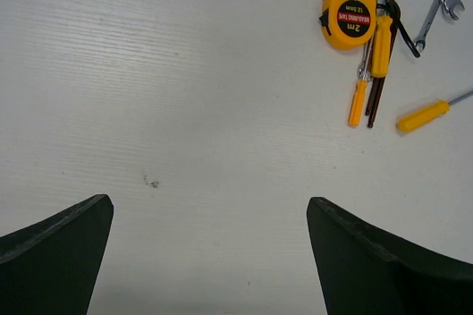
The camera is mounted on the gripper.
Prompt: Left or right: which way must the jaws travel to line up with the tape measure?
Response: Right

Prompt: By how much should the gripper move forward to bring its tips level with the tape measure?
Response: 26.4 cm

